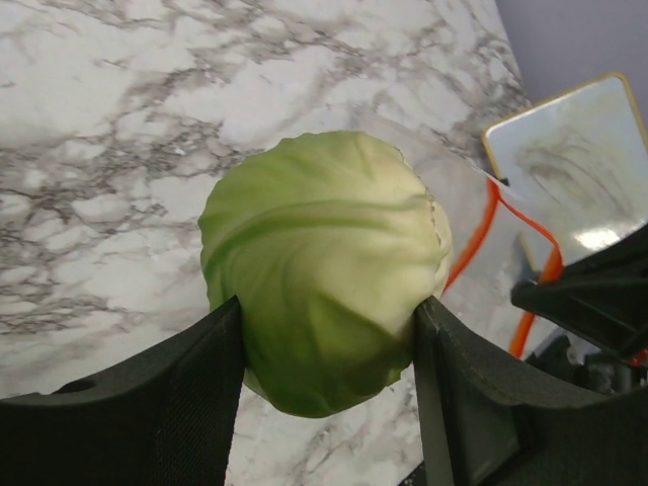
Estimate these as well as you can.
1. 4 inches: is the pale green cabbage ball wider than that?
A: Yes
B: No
B: No
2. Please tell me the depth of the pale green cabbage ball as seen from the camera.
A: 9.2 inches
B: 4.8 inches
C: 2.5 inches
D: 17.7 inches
B: 4.8 inches
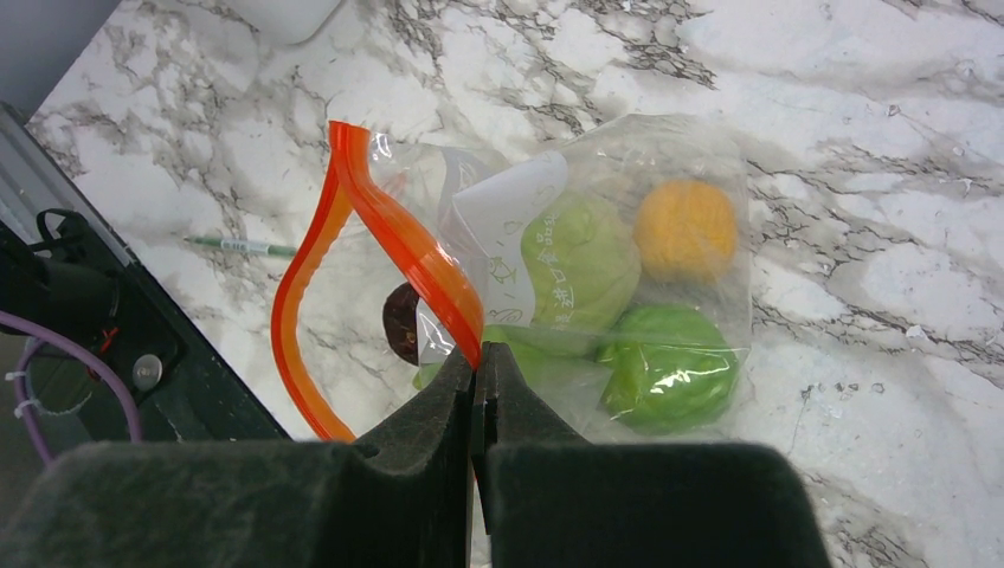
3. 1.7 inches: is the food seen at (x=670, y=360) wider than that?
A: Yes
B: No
A: Yes
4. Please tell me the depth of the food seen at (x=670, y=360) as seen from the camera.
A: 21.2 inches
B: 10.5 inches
B: 10.5 inches
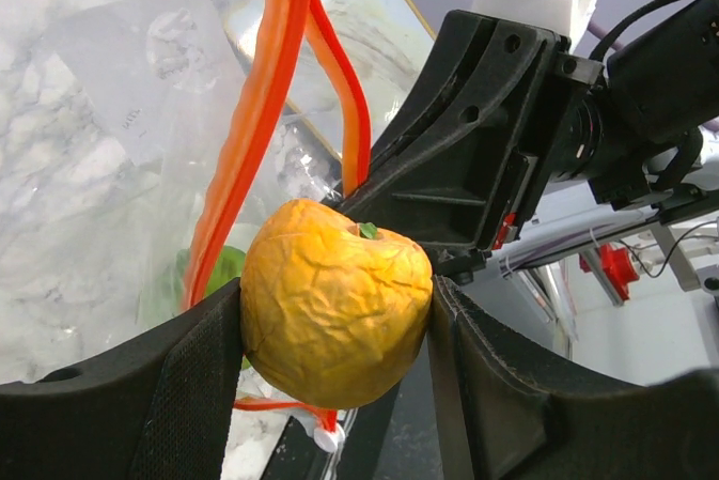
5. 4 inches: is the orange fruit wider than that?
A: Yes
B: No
B: No
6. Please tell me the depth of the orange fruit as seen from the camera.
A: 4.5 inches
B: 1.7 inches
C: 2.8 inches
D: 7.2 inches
A: 4.5 inches
